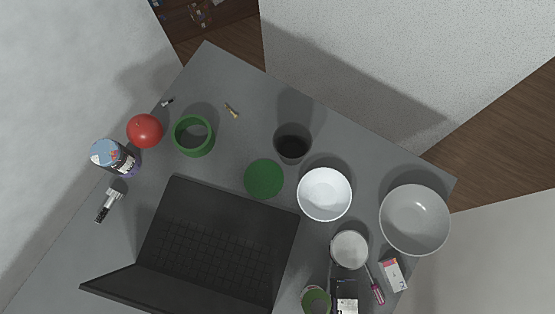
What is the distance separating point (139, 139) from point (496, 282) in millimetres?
793

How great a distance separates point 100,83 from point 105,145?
0.977ft

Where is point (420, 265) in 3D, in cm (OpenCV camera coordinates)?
(44.8, 34.0, 109.7)

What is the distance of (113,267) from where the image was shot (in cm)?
79.4

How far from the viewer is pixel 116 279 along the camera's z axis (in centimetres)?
65.7

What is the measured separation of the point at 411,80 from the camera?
104.9 cm

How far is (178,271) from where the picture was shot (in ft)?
2.54

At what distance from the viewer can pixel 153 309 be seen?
580mm

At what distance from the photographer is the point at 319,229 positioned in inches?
31.71

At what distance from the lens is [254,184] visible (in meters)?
0.83

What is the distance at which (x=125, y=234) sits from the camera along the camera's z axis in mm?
812

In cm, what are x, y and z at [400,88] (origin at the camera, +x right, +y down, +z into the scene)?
(38.7, -21.6, 111.6)

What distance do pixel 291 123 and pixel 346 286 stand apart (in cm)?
35.1

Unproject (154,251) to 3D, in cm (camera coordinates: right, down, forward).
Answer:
(-26.8, 20.7, 78.8)

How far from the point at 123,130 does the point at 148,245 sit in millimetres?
502

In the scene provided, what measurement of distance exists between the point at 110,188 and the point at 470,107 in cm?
96.7

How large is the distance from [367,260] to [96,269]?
598mm

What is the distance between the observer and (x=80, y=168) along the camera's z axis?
1065 mm
